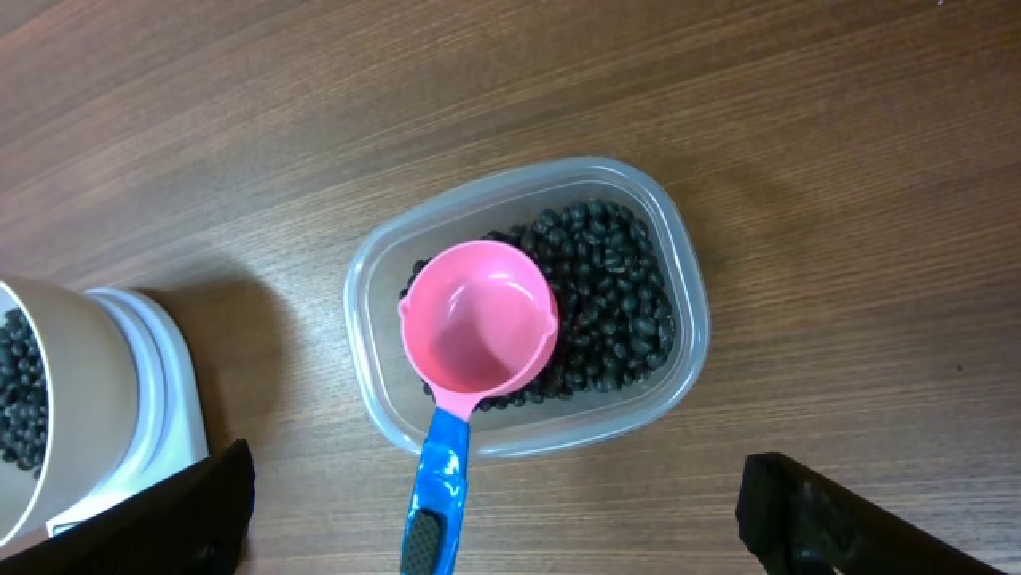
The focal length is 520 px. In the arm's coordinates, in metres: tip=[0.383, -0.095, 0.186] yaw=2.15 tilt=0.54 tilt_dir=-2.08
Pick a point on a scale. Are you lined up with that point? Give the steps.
Scale: pixel (168, 448)
Spot straight below the gripper: (594, 374)
Gap right in the picture ≈ -0.288 m
Gap up in the picture ≈ -0.065 m
Picture right, in the arm's axes = (cos(yaw), sin(yaw)) = (cos(2.15), sin(2.15)) = (-0.547, 0.837)
Picture up, in the arm's axes = (-sin(yaw), cos(yaw)) = (-0.837, -0.547)
Move = gap right · picture right + gap up · picture up = -0.288 · (-0.547, 0.837) + (-0.065) · (-0.837, -0.547) = (0.212, -0.206) m
Target = tip + move = (0.383, -0.095) + (0.212, -0.206) = (0.595, -0.301) m
Length of the move = √(0.212² + (-0.206)²) = 0.296 m
Lined up (within 0.02 m)? 0.296 ≥ 0.02, so no
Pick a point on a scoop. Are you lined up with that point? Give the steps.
Scoop: pixel (480, 321)
Spot straight below the gripper: (594, 374)
Gap right in the picture ≈ -0.058 m
Gap up in the picture ≈ 0.023 m
Picture right, in the arm's axes = (cos(yaw), sin(yaw)) = (cos(2.15), sin(2.15)) = (-0.547, 0.837)
Picture up, in the arm's axes = (-sin(yaw), cos(yaw)) = (-0.837, -0.547)
Move = gap right · picture right + gap up · picture up = -0.058 · (-0.547, 0.837) + 0.023 · (-0.837, -0.547) = (0.012, -0.061) m
Target = tip + move = (0.383, -0.095) + (0.012, -0.061) = (0.395, -0.156) m
Length of the move = √(0.012² + (-0.061)²) = 0.062 m
Lined up (within 0.02 m)? 0.062 ≥ 0.02, so no
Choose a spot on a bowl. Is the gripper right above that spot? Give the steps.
Bowl: pixel (83, 345)
Spot straight below the gripper: (594, 374)
Gap right in the picture ≈ -0.288 m
Gap up in the picture ≈ 0.007 m
Picture right, in the arm's axes = (cos(yaw), sin(yaw)) = (cos(2.15), sin(2.15)) = (-0.547, 0.837)
Picture up, in the arm's axes = (-sin(yaw), cos(yaw)) = (-0.837, -0.547)
Move = gap right · picture right + gap up · picture up = -0.288 · (-0.547, 0.837) + 0.007 · (-0.837, -0.547) = (0.152, -0.245) m
Target = tip + move = (0.383, -0.095) + (0.152, -0.245) = (0.535, -0.340) m
Length of the move = √(0.152² + (-0.245)²) = 0.288 m
Lined up (within 0.02 m)? 0.288 ≥ 0.02, so no
